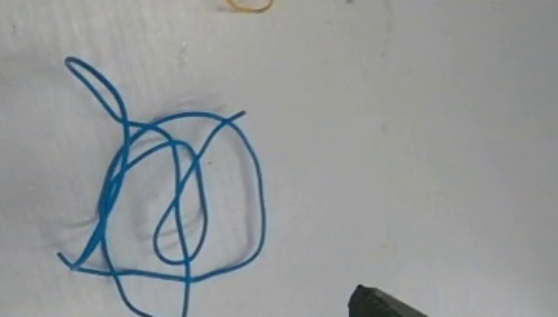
The depth of point column 225, row 163 is 271 mm.
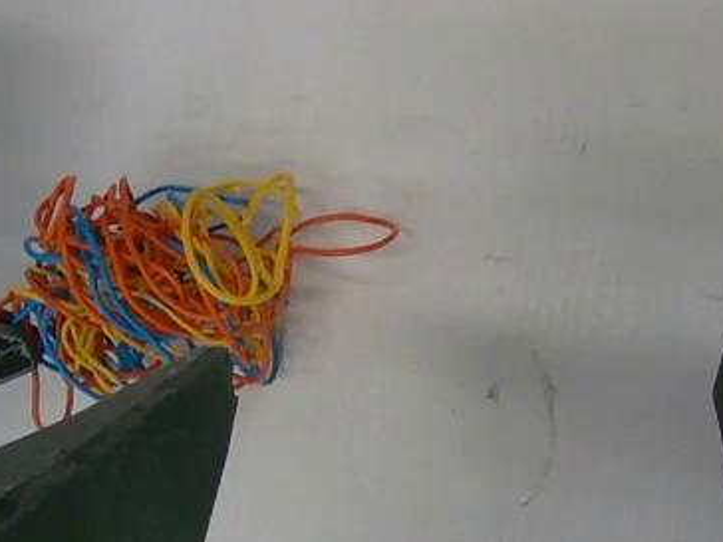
The depth of point column 22, row 169 is 335 mm.
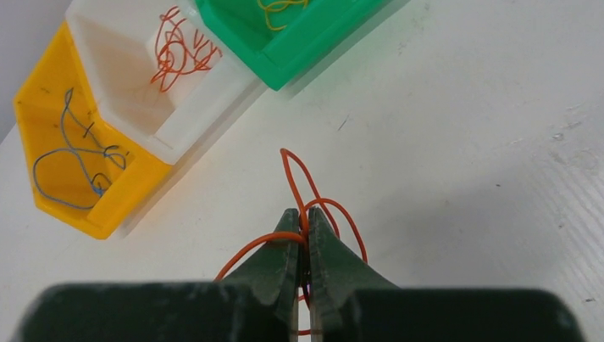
The depth of point column 4, row 327 is 514 mm.
